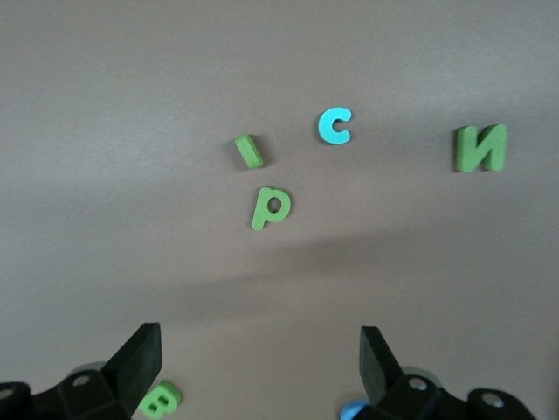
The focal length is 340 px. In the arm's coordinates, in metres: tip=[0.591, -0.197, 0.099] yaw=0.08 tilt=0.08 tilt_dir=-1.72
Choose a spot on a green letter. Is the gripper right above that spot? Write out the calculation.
Green letter: at (265, 214)
Where the gripper would land: (271, 270)
Gap right in the image ≈ -0.003 m
Gap up in the image ≈ 0.046 m
Image right, in the arm's axes = (cos(yaw), sin(yaw)) = (cos(0.08), sin(0.08)) = (0.997, 0.080)
Image up, in the arm's axes = (-sin(yaw), cos(yaw)) = (-0.080, 0.997)
Move = gap right × image right + gap up × image up = -0.003 × (0.997, 0.080) + 0.046 × (-0.080, 0.997) = (-0.007, 0.046) m
Target = tip + move = (0.591, -0.197) + (-0.007, 0.046) = (0.584, -0.151) m
Length of the move = √((-0.007)² + 0.046²) = 0.047 m
Lined up (within 0.02 m)? 0.047 ≥ 0.02, so no
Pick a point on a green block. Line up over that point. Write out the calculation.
Green block: at (245, 144)
Where the gripper would land: (271, 270)
Gap right in the image ≈ -0.013 m
Gap up in the image ≈ 0.096 m
Image right, in the arm's axes = (cos(yaw), sin(yaw)) = (cos(0.08), sin(0.08)) = (0.997, 0.080)
Image up, in the arm's axes = (-sin(yaw), cos(yaw)) = (-0.080, 0.997)
Move = gap right × image right + gap up × image up = -0.013 × (0.997, 0.080) + 0.096 × (-0.080, 0.997) = (-0.021, 0.095) m
Target = tip + move = (0.591, -0.197) + (-0.021, 0.095) = (0.570, -0.102) m
Length of the move = √((-0.021)² + 0.095²) = 0.097 m
Lined up before moving (within 0.02 m)? 0.097 ≥ 0.02, so no
